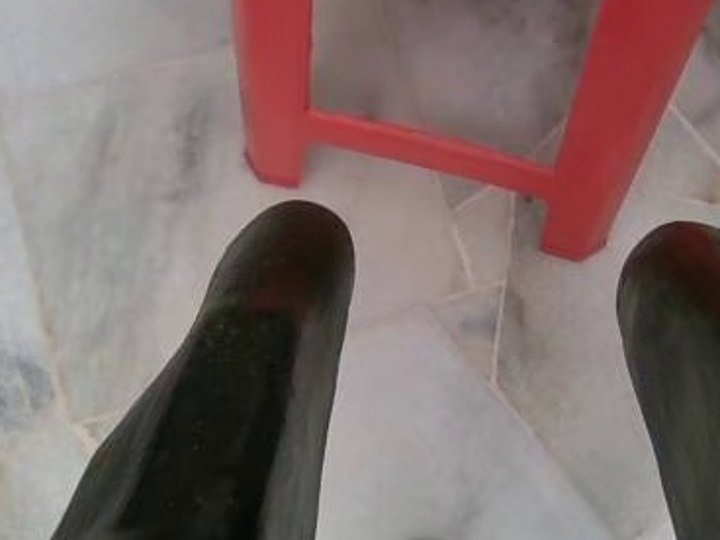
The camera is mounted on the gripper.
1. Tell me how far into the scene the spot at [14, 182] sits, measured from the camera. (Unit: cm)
The depth of the spot at [14, 182] is 76.0 cm.
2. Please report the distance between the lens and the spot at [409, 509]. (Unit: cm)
The spot at [409, 509] has a depth from the camera of 65.5 cm.
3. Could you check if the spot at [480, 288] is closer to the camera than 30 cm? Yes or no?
no
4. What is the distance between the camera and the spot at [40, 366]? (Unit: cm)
From the look of it, the spot at [40, 366] is 70.8 cm from the camera.
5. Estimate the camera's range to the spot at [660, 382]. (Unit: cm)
The spot at [660, 382] is at a depth of 8.8 cm.
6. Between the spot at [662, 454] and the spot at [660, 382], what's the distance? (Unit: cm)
Measured point to point, the spot at [662, 454] and the spot at [660, 382] are 0.8 cm apart.
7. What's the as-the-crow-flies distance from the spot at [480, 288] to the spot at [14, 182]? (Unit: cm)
A straight line from the spot at [480, 288] to the spot at [14, 182] would be 43.5 cm long.
